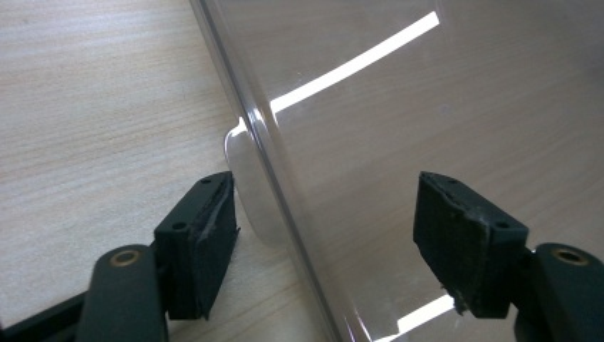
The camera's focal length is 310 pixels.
Is point <476, 227> farther from the camera than point <428, 291>, or is it the other way around? Tell me briefly.
Point <428, 291> is further.
Give me the depth of point <452, 188>. I need it in cm. Tell me briefly.
That's 8.1 centimeters.
What's the distance to point <29, 90> from the camera position in cm? Tell me briefly.
It's roughly 11.1 centimeters from the lens.
If I drew a straight line from point <94, 93> to point <452, 188>, how long would it be in cm? Tell me briefly.
It's about 12.9 centimeters.
So how far away from us is point <338, 260> in this picture in cm? Tell me briefly.
I'd say 10.8 centimeters.
How far do you reckon point <51, 34> is from point <338, 260> in cm? Tell me briefly.
Around 14.1 centimeters.
In this picture, how far from the camera is point <94, 93> in cm? Tell me briefly.
Roughly 11.8 centimeters.
Roughly how far is point <428, 291> from point <29, 90> in the actual scene in cm? Tell me briefly.
I get 16.6 centimeters.
